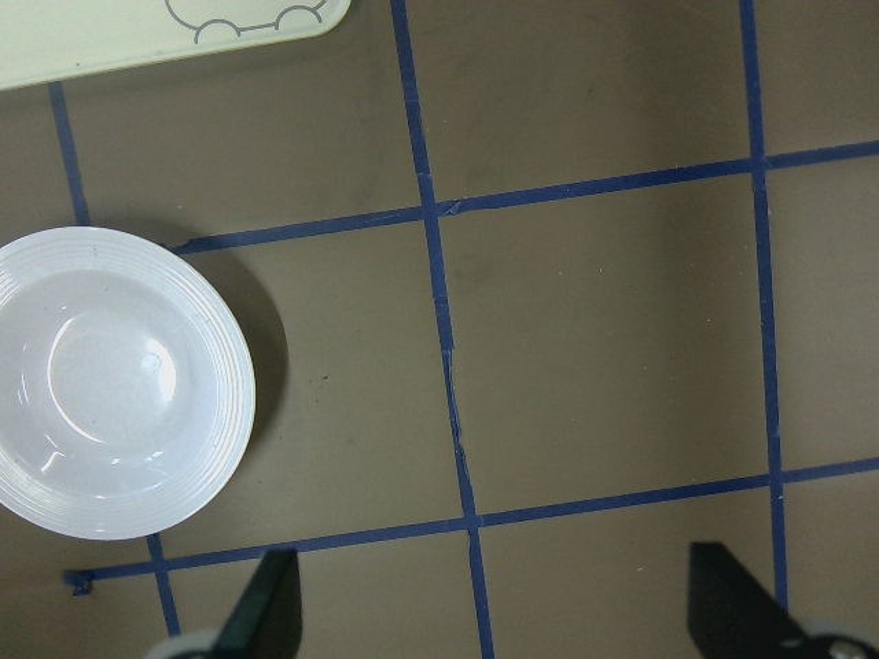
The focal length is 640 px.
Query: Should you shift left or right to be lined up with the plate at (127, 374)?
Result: Hmm, left.
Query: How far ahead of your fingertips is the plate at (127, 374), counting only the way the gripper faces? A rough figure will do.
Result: About 0.31 m along the axis.
